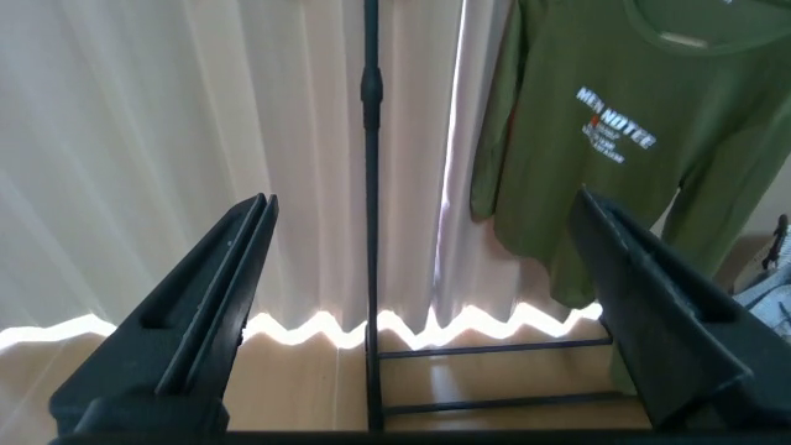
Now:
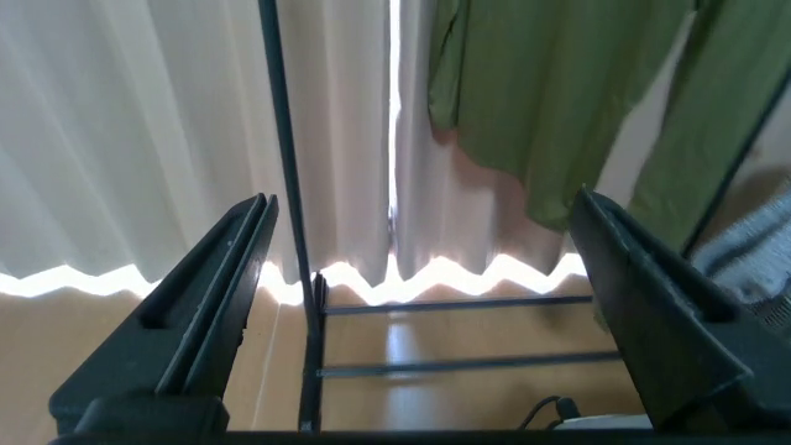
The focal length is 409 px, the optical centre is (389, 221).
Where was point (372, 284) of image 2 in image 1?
[415, 332]
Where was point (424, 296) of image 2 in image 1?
[458, 340]
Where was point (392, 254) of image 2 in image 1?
[432, 306]
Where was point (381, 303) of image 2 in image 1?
[422, 347]
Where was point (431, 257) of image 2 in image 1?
[463, 307]
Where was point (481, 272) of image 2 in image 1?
[506, 320]
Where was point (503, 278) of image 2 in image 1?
[523, 323]
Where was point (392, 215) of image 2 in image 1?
[435, 278]
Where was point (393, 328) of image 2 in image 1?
[435, 369]
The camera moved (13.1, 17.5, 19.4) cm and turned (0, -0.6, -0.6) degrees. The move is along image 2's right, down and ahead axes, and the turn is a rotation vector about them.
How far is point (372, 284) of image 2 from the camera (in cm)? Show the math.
In image 1: (415, 332)
Lens distortion: small
Corrected for the turn = (415, 332) rotated by (0, 0.6, 0.6) degrees = (418, 332)
Disparity in y = 332 - 284 = 48 px
Pixels from centre = 332 - 221 = 111 px
Depth = (focal length · move down - pixels from centre · move ahead) / disparity = (409 · 17.5 - 111 · 19.4) / 48 = (7157.5 - 2153.4) / 48 = 5004.1 / 48 = 104.3 cm
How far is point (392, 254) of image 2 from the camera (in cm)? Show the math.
In image 1: (432, 306)
Lens distortion: small
Corrected for the turn = (432, 306) rotated by (0, 0.6, 0.6) degrees = (435, 307)
Disparity in y = 307 - 254 = 53 px
Pixels from centre = 307 - 221 = 86 px
Depth = (focal length · move down - pixels from centre · move ahead) / disparity = (409 · 17.5 - 86 · 19.4) / 53 = (7157.5 - 1668.4) / 53 = 5489.1 / 53 = 103.6 cm
